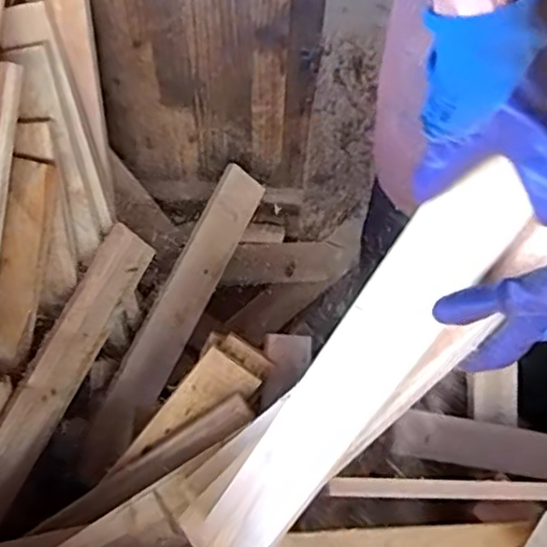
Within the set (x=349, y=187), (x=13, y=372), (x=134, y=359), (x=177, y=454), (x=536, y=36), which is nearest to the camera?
(x=536, y=36)

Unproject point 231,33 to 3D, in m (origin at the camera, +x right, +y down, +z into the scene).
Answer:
(-0.058, -0.325, 0.886)

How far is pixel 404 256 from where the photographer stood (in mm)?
499

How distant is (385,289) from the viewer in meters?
0.51

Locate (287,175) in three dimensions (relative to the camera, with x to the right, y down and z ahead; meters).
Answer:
(0.024, -0.173, 1.156)

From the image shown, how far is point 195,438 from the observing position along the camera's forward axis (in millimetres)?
765

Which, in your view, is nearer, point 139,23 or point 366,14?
point 139,23

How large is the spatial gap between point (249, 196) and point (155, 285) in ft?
0.87

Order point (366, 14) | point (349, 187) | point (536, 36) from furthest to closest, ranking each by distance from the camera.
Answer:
point (366, 14) → point (349, 187) → point (536, 36)

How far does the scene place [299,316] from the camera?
119.6 cm

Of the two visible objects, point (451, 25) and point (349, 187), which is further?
point (349, 187)

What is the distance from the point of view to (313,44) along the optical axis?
2.966ft

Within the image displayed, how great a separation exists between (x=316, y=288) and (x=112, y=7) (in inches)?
23.38

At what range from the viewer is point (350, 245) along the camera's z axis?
1.23m

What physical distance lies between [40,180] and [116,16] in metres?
0.25

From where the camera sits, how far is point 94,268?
88.7 centimetres

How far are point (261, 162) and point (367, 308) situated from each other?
2.019 ft

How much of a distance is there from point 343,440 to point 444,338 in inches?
4.62

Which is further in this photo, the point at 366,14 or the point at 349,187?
the point at 366,14

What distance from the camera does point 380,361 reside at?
20.41 inches

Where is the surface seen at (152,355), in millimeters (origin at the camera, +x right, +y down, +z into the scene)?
(-180, 123, 959)

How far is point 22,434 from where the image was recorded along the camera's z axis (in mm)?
836

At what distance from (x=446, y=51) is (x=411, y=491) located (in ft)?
1.76
